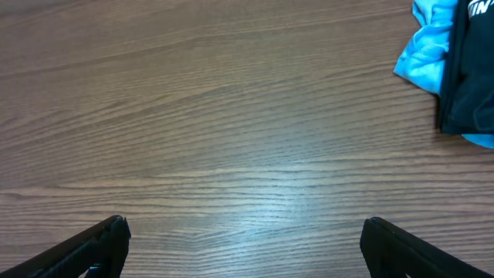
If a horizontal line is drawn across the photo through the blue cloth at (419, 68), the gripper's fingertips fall below it.
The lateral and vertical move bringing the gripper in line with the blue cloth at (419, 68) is 0.21 m to the right and 0.02 m up.
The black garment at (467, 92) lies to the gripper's right.
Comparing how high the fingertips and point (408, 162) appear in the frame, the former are lower.
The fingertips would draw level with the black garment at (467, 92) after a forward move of 0.17 m.
